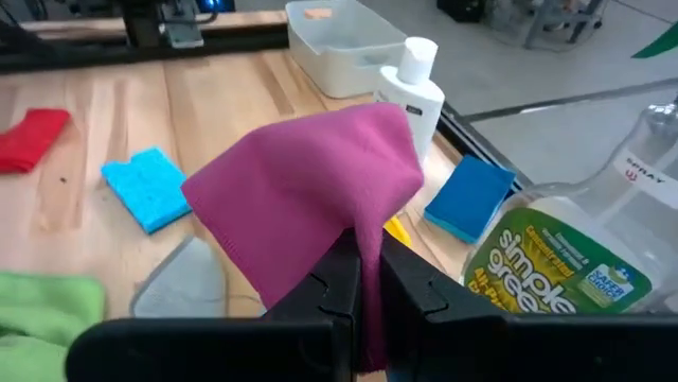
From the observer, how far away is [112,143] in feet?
1.368

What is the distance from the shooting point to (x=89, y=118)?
44.6cm

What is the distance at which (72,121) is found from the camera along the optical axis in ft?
1.440

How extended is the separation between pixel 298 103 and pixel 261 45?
0.181 meters

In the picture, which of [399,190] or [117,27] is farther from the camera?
[117,27]

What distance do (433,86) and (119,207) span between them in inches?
12.96

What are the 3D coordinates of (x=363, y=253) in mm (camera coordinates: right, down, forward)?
(7, 17, 89)

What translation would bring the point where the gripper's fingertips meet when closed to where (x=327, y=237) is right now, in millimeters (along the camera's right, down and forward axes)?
(-14, -2, 4)

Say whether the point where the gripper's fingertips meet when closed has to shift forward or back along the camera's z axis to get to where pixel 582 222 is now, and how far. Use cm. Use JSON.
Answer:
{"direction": "forward", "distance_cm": 8.7}

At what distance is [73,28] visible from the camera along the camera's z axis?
592mm

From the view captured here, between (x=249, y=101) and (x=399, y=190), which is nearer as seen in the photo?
(x=399, y=190)

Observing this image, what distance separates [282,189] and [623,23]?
15.749 feet

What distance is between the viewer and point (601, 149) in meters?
1.997

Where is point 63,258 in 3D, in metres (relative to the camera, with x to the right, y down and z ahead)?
(-0.248, 0.064, 0.308)

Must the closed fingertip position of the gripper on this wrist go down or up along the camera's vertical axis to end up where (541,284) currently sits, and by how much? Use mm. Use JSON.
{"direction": "down", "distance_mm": 46}

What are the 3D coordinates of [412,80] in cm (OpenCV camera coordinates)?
(6.1, -8.7, 28.0)

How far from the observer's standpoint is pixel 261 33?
0.636 metres

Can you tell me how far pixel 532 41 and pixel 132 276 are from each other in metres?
3.515

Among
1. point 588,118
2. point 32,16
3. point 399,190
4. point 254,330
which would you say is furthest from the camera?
point 588,118

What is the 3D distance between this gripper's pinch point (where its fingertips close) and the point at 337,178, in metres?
0.024

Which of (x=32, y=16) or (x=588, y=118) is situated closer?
(x=32, y=16)

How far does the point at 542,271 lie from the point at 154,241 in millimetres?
328

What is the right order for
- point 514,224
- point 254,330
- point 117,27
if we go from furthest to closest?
point 117,27, point 514,224, point 254,330

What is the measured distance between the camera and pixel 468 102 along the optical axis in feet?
7.269

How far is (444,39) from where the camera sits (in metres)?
2.884

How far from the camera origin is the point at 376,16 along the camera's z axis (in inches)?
22.54
